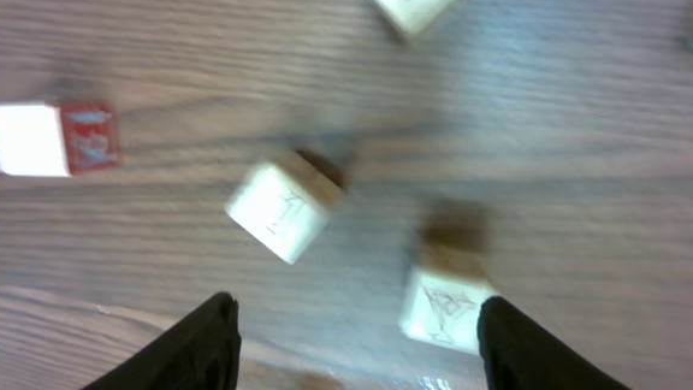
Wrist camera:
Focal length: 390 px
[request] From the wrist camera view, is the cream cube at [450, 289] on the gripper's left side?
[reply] nope
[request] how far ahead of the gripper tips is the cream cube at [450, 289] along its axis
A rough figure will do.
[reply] 4 cm.
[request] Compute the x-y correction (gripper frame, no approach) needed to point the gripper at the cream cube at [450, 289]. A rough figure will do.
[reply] 3 cm to the right / 3 cm down.
